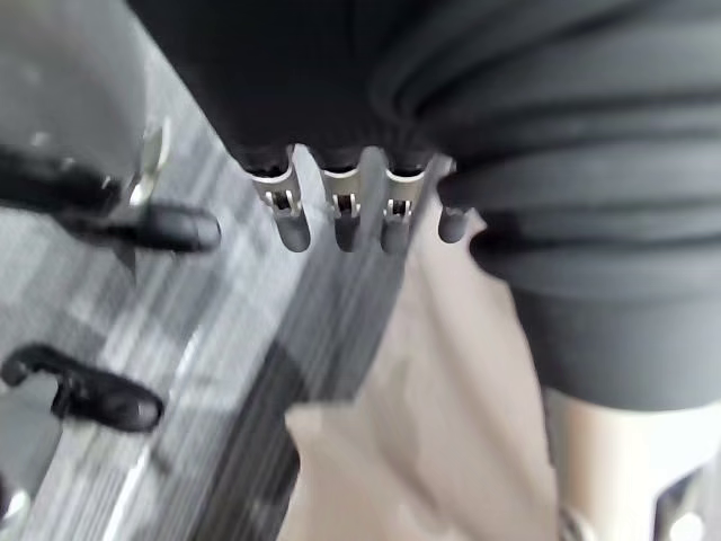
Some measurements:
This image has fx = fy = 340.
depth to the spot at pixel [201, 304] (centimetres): 55.6
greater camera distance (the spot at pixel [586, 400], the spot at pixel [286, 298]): spot at pixel [286, 298]
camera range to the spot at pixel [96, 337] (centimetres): 51.0
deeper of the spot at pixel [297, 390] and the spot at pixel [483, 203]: spot at pixel [297, 390]
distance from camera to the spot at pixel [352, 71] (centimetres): 6.3
